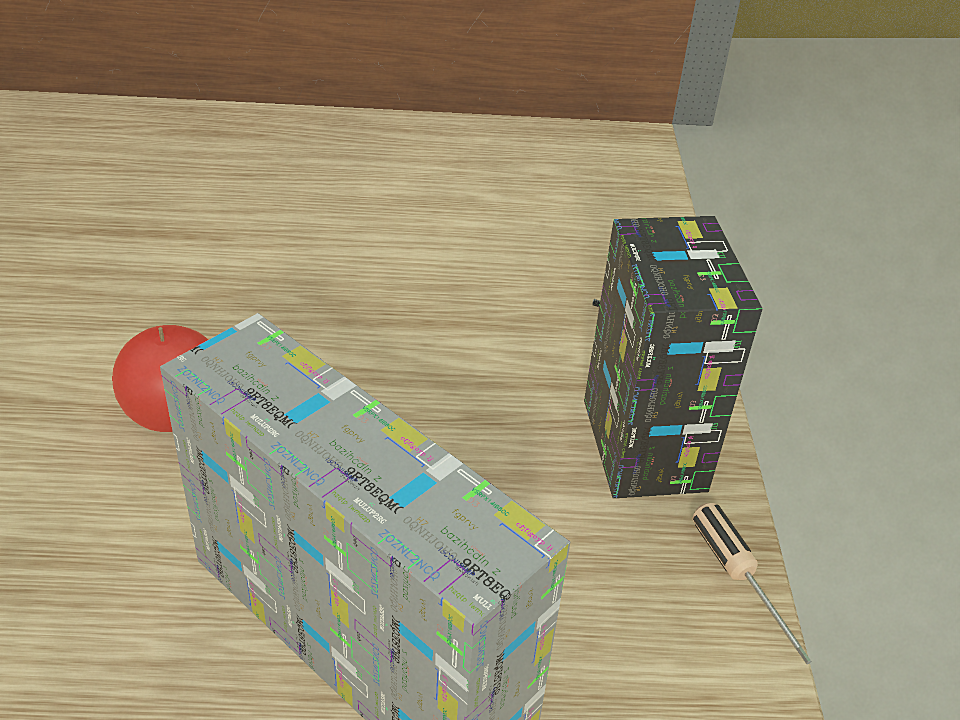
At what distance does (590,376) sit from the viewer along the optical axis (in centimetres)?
74.8

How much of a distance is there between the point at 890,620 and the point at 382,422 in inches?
53.17

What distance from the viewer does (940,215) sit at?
2.489 m

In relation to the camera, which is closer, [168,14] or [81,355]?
[81,355]

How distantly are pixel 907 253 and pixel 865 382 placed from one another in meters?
0.478

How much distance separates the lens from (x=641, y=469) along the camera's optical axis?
2.256ft

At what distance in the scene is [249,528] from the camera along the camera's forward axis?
22.15 inches

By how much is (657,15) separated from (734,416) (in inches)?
18.82

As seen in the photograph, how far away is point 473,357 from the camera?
2.629 ft

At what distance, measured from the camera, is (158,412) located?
2.262 ft

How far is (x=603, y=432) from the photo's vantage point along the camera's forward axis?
2.359 ft

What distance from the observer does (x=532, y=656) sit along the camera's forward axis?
51.2 centimetres

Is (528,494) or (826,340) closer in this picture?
(528,494)

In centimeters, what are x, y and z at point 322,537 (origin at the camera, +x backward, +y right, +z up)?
(-50.2, -7.4, -8.3)

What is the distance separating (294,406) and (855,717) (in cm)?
125.5

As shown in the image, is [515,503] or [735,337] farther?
[735,337]

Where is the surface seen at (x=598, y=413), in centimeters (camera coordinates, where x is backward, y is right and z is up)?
(-73.0, 8.1, -3.6)

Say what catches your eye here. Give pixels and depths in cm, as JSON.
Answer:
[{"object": "screwdriver", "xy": [736, 557], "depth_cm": 65.1}]
